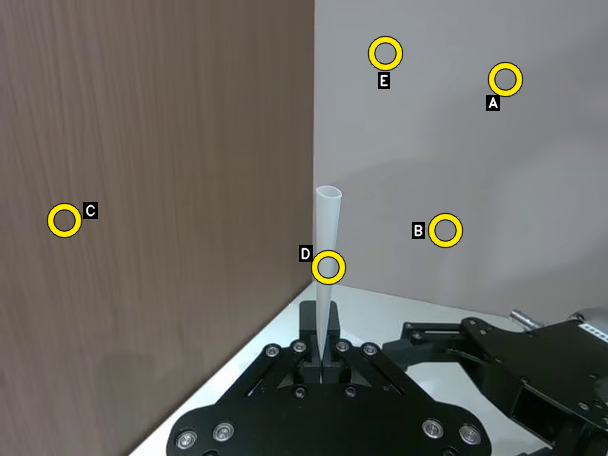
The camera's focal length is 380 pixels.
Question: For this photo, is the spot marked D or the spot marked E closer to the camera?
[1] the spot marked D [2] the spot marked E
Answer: 1

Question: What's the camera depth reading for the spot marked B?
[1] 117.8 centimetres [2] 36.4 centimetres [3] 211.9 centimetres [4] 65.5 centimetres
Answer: 4

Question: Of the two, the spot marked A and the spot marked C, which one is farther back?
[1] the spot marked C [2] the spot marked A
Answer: 2

